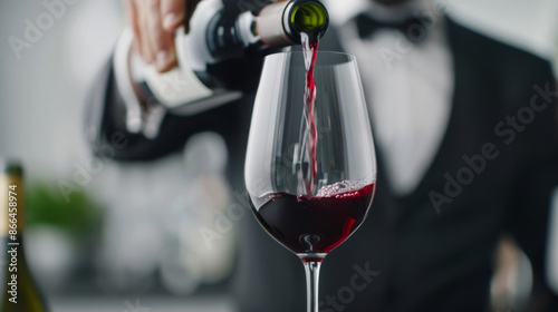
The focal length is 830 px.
how long is the glass rim actually, not in the image
Report lengths in cm. Just the number. -> 6.1
What's the depth to the glass rim? Report lengths in cm. Just the number. -> 57.5
Of the two, the black bow tie and the white bottle label seen at column 176, row 83, which one is farther back? -> black bow tie
